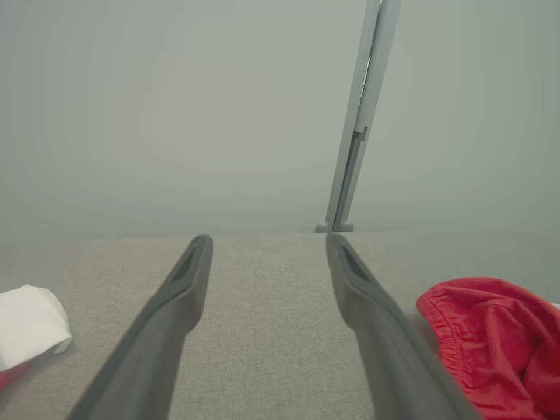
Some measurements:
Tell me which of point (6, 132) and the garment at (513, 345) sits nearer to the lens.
In the comparison between point (6, 132) and the garment at (513, 345), the closer to the camera is the garment at (513, 345).

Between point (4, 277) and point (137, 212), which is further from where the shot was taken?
Of point (137, 212) and point (4, 277), the camera is farther from point (137, 212).

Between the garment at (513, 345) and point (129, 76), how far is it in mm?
The real-world distance between point (129, 76) and the garment at (513, 345) is approximately 680 mm.

